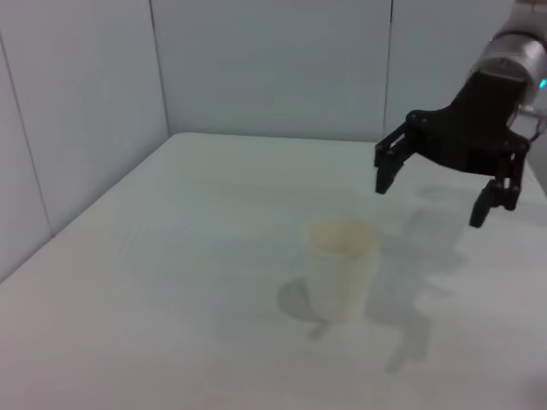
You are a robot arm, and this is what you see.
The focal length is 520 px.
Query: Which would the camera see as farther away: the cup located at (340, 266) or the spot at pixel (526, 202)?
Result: The spot at pixel (526, 202) is farther.
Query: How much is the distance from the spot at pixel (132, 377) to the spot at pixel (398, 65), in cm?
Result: About 60.5 centimeters.
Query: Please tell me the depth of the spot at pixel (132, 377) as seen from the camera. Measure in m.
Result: Maybe 0.417 meters.
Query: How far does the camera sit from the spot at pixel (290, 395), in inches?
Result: It's 15.7 inches away.
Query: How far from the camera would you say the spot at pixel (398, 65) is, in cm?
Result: That's 80.0 centimeters.
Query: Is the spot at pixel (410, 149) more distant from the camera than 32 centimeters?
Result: yes
